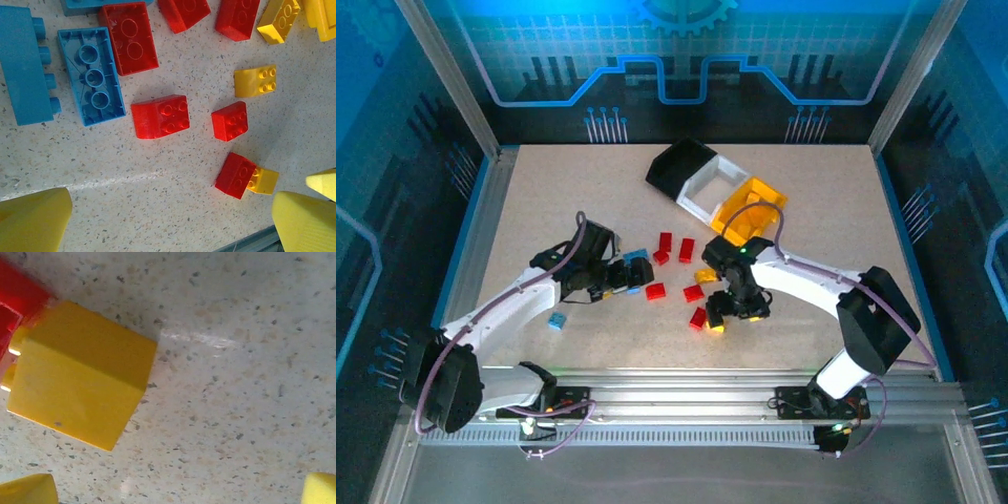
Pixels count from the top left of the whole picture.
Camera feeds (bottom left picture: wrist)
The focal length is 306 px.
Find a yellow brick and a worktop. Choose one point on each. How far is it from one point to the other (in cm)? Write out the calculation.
Yellow brick: at (79, 384), depth ≈ 9.3 cm
Worktop: at (298, 302), depth ≈ 10.6 cm
Difference in the image plane ≈ 7.7 cm
Depth difference = 10.6 − 9.3 = 1.3 cm
Straight-line distance = √(difference in the image plane² + depth difference²) = √(7.7² + 1.3²) = 7.8 cm
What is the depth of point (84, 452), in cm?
15.5
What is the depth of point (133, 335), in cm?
11.5
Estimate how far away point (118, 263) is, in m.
0.104
